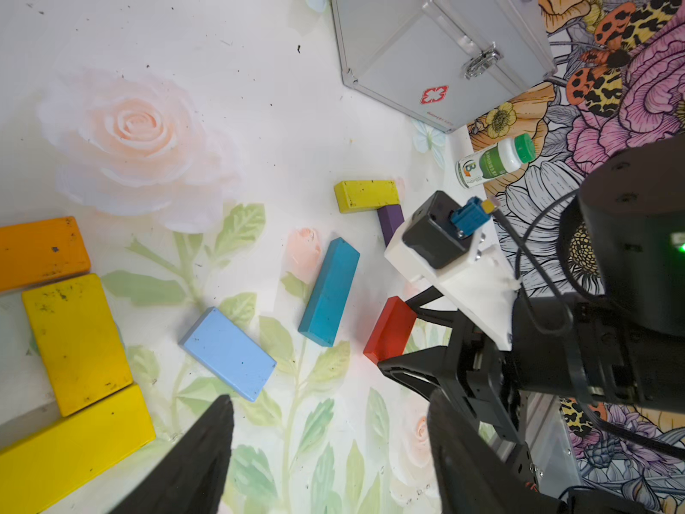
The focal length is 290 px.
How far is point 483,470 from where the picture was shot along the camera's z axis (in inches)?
2.73

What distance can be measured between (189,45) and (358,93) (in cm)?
20.0

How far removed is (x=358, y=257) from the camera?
0.285m

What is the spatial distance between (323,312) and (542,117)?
58.1 cm

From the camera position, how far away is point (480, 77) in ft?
1.216

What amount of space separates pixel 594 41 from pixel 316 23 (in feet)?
1.583

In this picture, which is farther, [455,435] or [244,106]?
[244,106]

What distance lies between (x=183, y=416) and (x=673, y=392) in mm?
265

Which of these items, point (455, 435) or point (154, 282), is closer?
point (455, 435)

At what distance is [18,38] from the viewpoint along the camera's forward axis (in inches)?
6.22

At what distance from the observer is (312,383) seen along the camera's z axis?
24.2cm

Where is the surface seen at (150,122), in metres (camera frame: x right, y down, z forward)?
(-0.135, -0.089, 0.196)

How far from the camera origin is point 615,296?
0.152 m

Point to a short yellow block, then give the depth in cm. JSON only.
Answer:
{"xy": [76, 343], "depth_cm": 14.2}

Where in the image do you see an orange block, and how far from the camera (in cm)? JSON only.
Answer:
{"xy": [7, 260], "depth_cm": 13.1}

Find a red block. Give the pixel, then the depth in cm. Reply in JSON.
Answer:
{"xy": [386, 329], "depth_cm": 26.5}

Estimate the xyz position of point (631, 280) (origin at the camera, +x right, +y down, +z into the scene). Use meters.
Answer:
(0.133, 0.010, 0.137)

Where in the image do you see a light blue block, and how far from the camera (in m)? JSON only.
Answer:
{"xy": [227, 354], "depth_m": 0.188}

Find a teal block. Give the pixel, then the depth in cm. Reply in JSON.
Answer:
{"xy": [329, 291], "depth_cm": 25.3}

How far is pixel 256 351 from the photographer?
20.0cm

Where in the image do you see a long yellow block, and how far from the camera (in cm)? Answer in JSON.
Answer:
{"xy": [65, 449], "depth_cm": 13.3}

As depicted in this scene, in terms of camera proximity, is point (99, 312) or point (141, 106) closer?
point (99, 312)

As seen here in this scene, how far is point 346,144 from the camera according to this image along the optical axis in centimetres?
32.8
